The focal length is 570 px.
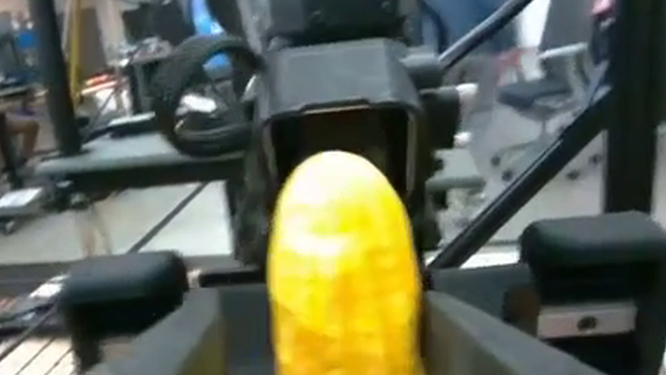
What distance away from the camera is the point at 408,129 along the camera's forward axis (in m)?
0.169

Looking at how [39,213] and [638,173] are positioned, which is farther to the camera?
[39,213]

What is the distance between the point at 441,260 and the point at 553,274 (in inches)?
17.03

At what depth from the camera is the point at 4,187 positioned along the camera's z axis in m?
4.128

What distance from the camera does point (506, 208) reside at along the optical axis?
1.897 ft

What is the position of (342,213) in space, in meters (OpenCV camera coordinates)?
(0.001, 0.005, 0.106)

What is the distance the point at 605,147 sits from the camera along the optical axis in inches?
21.93

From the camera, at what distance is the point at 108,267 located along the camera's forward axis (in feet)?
0.559

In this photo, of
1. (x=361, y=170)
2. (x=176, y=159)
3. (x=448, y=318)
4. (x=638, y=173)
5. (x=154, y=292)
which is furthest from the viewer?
(x=176, y=159)

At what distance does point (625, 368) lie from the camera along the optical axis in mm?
182

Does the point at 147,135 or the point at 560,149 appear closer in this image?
the point at 560,149

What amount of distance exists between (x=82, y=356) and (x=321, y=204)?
0.112m

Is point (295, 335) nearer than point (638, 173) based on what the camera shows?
Yes

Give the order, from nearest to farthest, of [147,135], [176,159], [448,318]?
[448,318], [176,159], [147,135]

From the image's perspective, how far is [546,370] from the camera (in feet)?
0.244

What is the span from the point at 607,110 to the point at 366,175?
0.494 meters

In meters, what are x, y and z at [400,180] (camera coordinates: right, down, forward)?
(0.020, -0.002, 0.180)

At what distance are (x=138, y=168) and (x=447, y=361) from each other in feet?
3.172

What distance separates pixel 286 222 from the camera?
111 mm

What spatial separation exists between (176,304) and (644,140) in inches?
19.71

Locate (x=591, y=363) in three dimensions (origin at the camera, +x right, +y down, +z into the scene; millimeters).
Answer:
(80, 55, 182)

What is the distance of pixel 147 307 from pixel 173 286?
12mm

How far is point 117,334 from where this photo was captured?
0.176 metres
